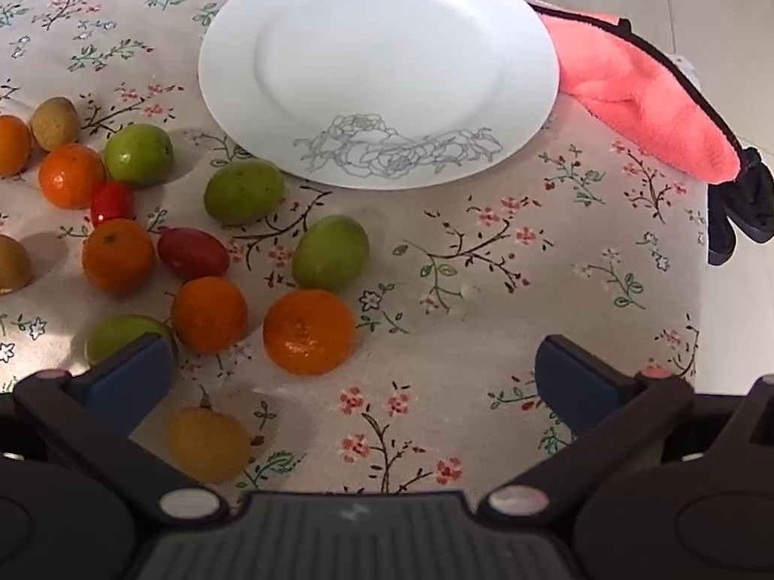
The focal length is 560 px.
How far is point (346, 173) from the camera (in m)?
0.259
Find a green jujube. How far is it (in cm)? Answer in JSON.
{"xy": [243, 191], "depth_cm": 23.5}
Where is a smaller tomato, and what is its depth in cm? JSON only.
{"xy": [111, 203], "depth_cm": 23.3}
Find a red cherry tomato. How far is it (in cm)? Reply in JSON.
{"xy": [194, 252], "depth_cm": 22.1}
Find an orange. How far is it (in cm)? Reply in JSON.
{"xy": [309, 330], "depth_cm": 19.5}
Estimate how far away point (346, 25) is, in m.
0.334
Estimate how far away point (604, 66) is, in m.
0.307
